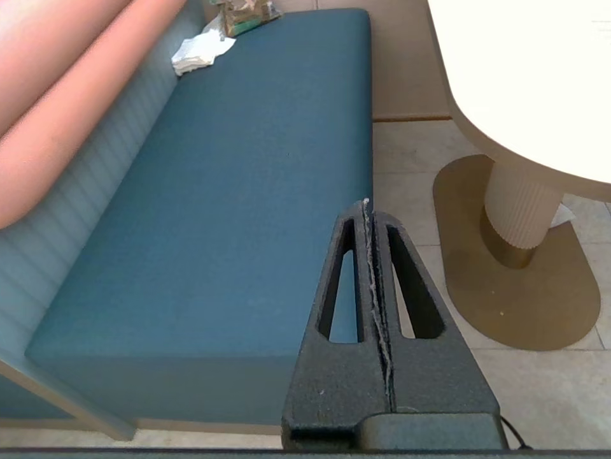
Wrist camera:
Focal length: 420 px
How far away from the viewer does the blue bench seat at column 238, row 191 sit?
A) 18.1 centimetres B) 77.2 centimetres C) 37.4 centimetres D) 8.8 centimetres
B) 77.2 centimetres
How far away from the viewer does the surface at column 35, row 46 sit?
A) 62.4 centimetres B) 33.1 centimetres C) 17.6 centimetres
A) 62.4 centimetres
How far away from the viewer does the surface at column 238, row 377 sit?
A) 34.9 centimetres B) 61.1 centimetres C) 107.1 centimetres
B) 61.1 centimetres
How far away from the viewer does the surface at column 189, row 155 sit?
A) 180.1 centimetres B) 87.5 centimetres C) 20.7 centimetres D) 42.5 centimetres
B) 87.5 centimetres
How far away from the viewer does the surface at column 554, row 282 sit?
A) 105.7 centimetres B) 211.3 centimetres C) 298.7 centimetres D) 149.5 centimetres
A) 105.7 centimetres
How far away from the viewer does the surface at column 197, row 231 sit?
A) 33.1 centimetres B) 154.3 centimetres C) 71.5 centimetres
C) 71.5 centimetres
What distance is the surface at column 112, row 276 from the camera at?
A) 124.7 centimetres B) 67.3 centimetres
B) 67.3 centimetres
